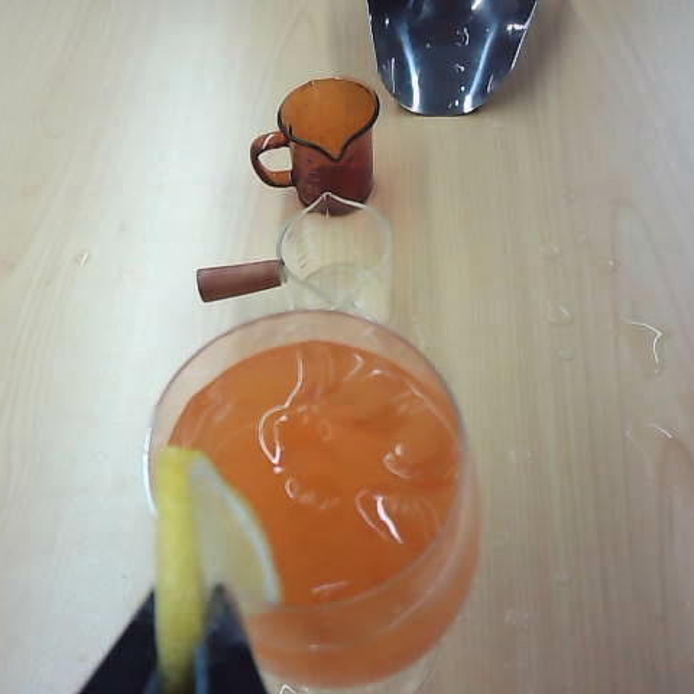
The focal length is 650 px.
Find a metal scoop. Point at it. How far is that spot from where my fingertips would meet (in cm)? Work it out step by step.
Where the fingertips would meet: pixel (186, 611), depth ~ 9.5 cm
Metal scoop: pixel (446, 51), depth ~ 46.1 cm
Forward = object depth - fingertip depth = 46.1 - 9.5 = 36.6 cm
Right of the fingertips ~ 14.6 cm
Down from the fingertips ~ -24.6 cm
Distance = sqrt(forward**2 + right**2 + down**2) = sqrt(36.6**2 + 14.6**2 + (-24.6)**2) = 46.5 cm
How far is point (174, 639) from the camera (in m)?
0.09
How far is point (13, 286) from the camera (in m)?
0.44
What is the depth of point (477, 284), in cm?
37.7
